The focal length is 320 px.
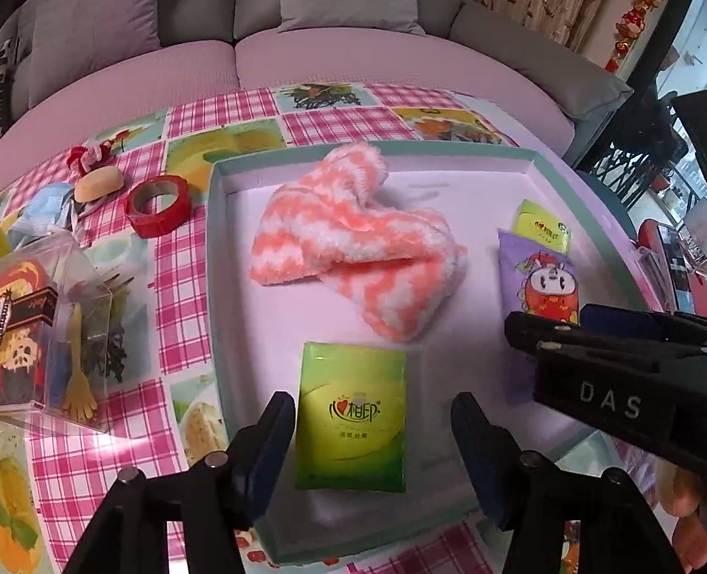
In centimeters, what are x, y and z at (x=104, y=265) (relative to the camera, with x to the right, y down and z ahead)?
(-17.8, -2.0, 17.4)

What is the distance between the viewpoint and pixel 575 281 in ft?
0.519

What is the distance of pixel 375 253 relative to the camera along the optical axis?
0.122 metres

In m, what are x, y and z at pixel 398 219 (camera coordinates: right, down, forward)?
(0.019, -0.029, 0.129)

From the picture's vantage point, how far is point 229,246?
7.32 inches

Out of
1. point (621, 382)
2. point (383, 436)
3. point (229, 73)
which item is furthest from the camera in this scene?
point (229, 73)

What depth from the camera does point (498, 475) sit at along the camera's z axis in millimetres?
63

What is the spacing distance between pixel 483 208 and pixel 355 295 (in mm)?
151

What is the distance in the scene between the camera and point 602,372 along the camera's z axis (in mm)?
63

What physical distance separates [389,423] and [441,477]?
1.81 inches

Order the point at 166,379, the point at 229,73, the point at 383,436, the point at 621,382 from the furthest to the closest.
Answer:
the point at 229,73 → the point at 166,379 → the point at 383,436 → the point at 621,382

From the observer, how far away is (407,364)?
15.9 cm

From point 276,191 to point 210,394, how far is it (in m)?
0.117

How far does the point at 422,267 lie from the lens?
12.8 cm

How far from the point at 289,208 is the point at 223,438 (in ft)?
0.378

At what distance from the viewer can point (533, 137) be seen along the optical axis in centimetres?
38.6

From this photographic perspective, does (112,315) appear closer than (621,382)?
No

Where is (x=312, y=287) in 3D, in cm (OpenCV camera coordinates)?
(-2.3, 0.0, 17.8)

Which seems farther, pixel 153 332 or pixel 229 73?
pixel 229 73

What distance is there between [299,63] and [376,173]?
45.6 centimetres

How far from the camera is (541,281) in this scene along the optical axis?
0.159m

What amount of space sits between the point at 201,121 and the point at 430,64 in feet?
1.572

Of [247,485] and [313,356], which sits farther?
[313,356]
